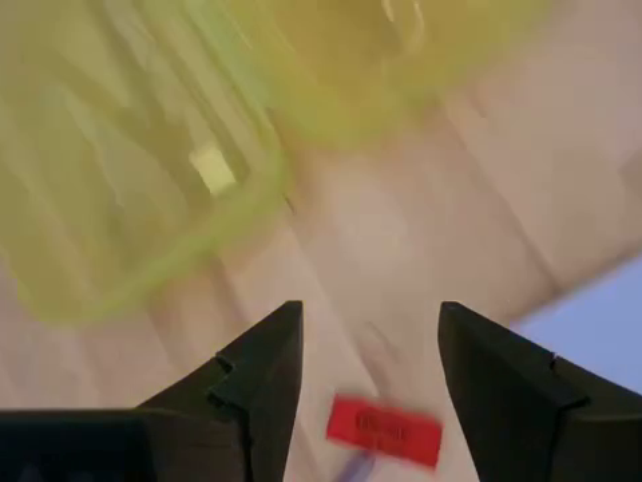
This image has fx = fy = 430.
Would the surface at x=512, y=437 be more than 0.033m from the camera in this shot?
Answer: yes
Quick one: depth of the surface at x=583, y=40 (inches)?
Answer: 7.7in
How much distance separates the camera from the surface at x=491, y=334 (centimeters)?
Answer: 8.4cm
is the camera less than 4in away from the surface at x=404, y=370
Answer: no
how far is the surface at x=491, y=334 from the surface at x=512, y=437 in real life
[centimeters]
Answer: 2.0cm
